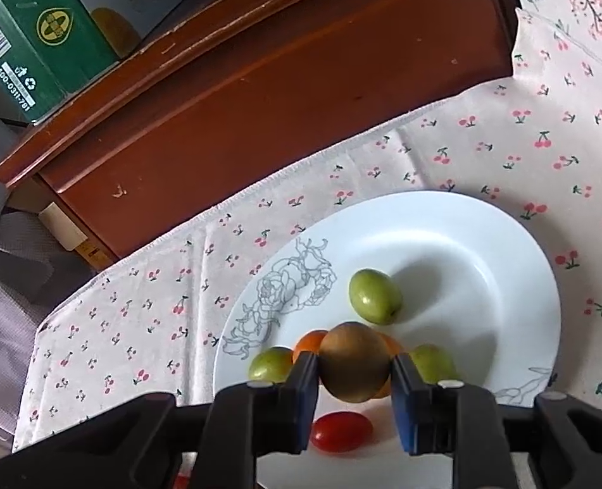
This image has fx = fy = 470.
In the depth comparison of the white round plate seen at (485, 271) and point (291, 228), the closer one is the white round plate seen at (485, 271).
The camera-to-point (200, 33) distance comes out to 31.7 centimeters.
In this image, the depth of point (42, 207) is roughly 60.7 centimeters.
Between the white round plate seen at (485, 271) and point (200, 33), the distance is 25.6 centimeters.
